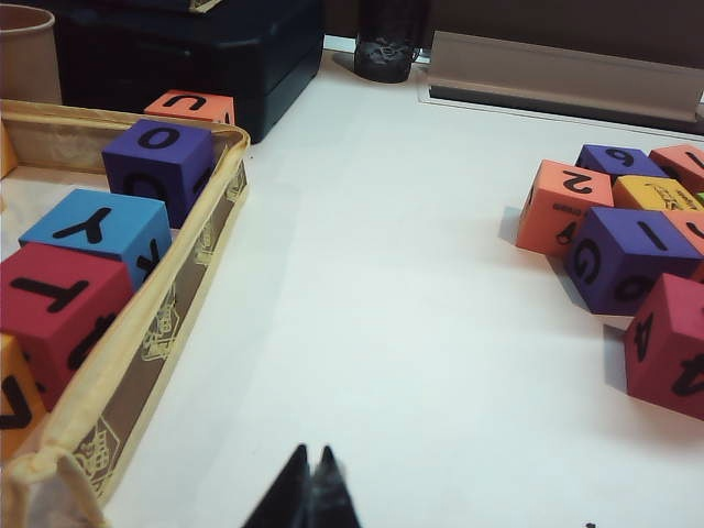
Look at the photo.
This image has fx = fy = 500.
> what sideways move puts the gripper in line with the orange block at (x=565, y=189)?
right: 0.148 meters
> what sideways move puts the gripper in line with the purple cube at (x=624, y=248)?
right: 0.163 meters
> How far is the purple cube at (x=624, y=248) from where the picture was taken?
0.298 meters
> Compute the depth of the orange block at (x=565, y=189) in camera coordinates.
0.346 meters
